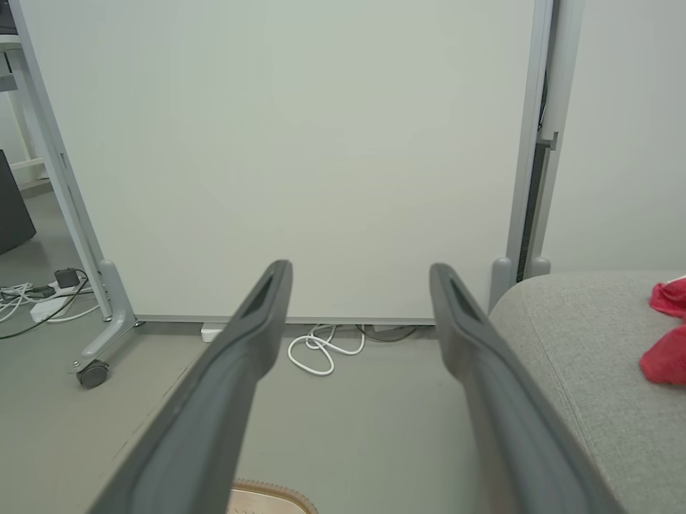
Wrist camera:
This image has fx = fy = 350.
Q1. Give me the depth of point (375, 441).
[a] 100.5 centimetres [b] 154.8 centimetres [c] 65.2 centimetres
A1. c

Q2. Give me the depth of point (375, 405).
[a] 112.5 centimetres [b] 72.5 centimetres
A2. b

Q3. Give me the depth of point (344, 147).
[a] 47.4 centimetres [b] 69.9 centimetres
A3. b

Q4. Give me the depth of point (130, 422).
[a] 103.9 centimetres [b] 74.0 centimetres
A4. b

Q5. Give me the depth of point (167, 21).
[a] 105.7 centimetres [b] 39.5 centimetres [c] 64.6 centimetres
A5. c

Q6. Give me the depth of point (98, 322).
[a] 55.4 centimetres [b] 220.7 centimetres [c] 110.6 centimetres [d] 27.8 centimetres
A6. c

